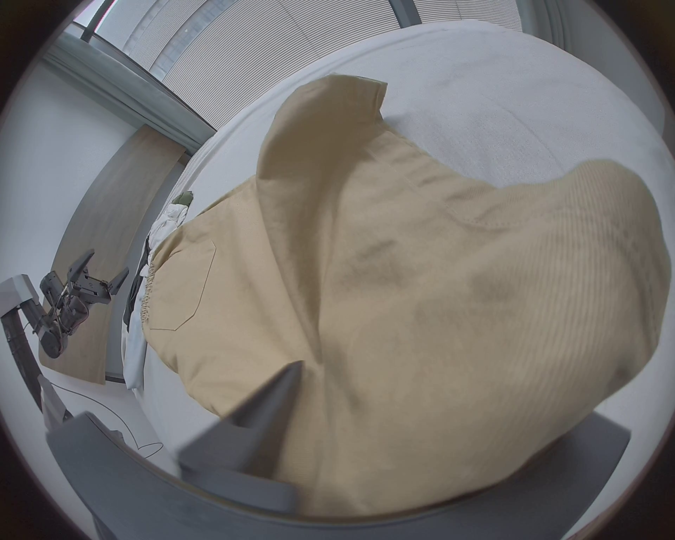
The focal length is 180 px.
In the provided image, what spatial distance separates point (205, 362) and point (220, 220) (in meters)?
0.164

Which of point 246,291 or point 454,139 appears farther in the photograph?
point 246,291

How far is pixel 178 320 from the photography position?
19.3 cm

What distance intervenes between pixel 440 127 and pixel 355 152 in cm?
7.3

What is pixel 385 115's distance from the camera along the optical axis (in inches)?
5.52

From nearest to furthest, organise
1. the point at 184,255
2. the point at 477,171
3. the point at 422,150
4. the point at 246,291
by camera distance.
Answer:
the point at 477,171
the point at 422,150
the point at 246,291
the point at 184,255

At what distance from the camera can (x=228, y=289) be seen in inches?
6.98

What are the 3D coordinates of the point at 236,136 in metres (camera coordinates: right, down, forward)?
(-0.286, -0.383, 0.406)

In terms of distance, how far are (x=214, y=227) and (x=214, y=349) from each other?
0.489 ft

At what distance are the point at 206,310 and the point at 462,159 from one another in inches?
10.71

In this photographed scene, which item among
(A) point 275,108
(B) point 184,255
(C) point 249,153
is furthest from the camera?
(A) point 275,108

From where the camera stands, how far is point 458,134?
0.318 feet

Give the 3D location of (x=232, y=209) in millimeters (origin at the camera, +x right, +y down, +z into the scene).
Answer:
(-125, -74, 195)

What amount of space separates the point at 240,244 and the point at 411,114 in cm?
20.2

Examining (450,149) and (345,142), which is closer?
(450,149)

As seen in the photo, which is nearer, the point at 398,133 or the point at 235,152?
the point at 398,133

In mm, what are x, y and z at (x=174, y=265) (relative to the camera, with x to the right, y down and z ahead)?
(-255, -8, 230)

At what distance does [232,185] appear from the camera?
0.849ft

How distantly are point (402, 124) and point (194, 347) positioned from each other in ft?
0.982

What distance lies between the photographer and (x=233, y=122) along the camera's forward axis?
63.1 cm

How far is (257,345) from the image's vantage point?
0.131m

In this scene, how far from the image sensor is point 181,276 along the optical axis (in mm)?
224

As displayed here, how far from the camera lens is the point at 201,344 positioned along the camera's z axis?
156mm
